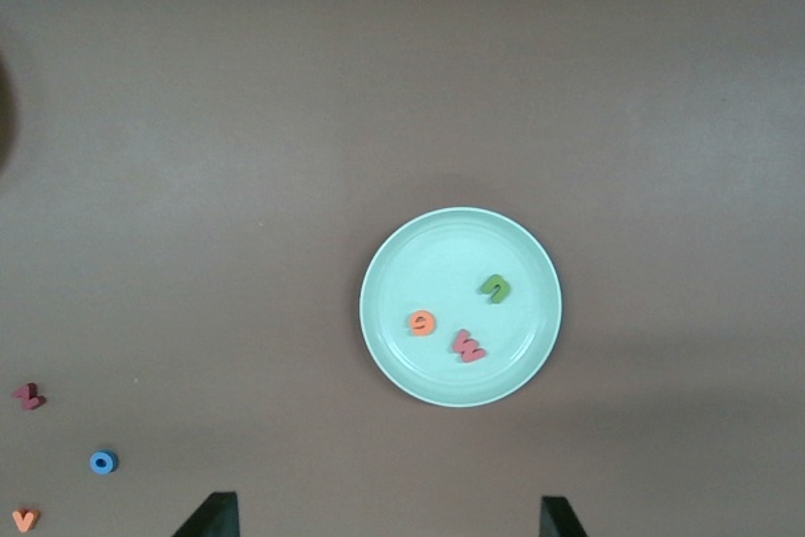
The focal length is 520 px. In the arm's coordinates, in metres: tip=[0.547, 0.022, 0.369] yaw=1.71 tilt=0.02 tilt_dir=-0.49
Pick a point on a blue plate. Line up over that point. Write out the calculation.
Blue plate: pixel (434, 265)
Spot straight below the gripper: (417, 332)
Error right in the picture ≈ 0.017 m
Error up in the picture ≈ 0.067 m
Picture right, in the arm's axes = (cos(yaw), sin(yaw)) = (cos(1.71), sin(1.71)) = (-0.139, 0.990)
Picture up, in the arm's axes = (-sin(yaw), cos(yaw)) = (-0.990, -0.139)
Move = error right × picture right + error up × picture up = 0.017 × (-0.139, 0.990) + 0.067 × (-0.990, -0.139) = (-0.069, 0.008) m
New position = tip + move = (0.547, 0.022) + (-0.069, 0.008) = (0.478, 0.030) m
Length of the move = √((-0.069)² + 0.008²) = 0.069 m
Lined up already (within 0.02 m)? 0.069 ≥ 0.02, so no
